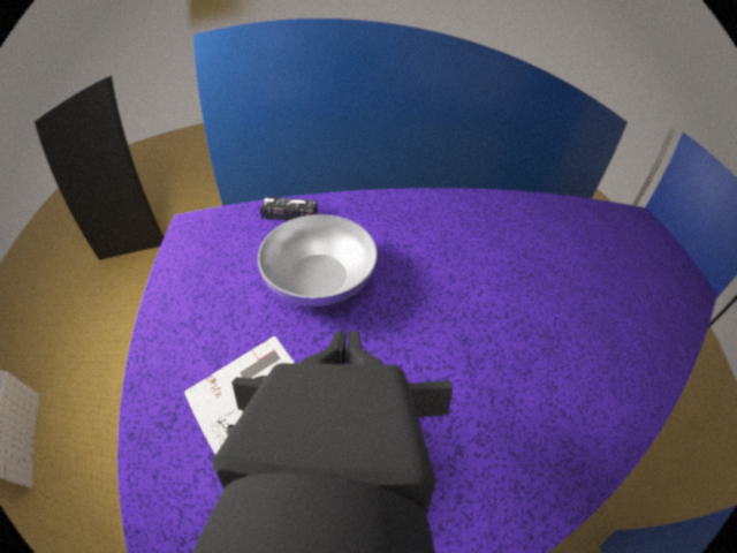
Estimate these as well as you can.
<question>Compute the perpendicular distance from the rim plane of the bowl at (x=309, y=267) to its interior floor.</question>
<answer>4 centimetres.</answer>
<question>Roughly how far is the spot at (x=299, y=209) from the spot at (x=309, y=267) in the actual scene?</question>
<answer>10 centimetres.</answer>
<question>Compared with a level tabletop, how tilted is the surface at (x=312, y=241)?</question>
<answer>38 degrees.</answer>
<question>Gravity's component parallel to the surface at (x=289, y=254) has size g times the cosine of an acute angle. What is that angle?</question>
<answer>56 degrees.</answer>
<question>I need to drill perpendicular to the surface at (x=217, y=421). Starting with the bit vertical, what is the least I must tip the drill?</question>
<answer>0 degrees.</answer>
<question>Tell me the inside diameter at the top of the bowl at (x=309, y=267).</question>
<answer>12 centimetres.</answer>
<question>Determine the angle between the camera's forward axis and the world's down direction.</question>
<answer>42 degrees.</answer>
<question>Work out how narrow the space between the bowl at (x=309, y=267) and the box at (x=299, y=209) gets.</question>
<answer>4 centimetres.</answer>
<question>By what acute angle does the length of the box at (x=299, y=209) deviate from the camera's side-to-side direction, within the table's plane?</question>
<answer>4 degrees.</answer>
